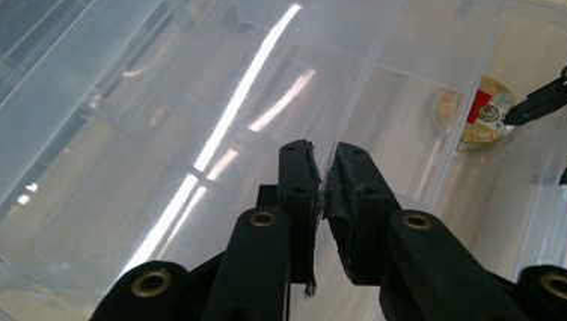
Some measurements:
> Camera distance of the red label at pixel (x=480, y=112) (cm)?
It's about 28 centimetres away.
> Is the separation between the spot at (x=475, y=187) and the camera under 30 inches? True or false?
true
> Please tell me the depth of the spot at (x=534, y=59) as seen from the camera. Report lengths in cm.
33 centimetres or so.
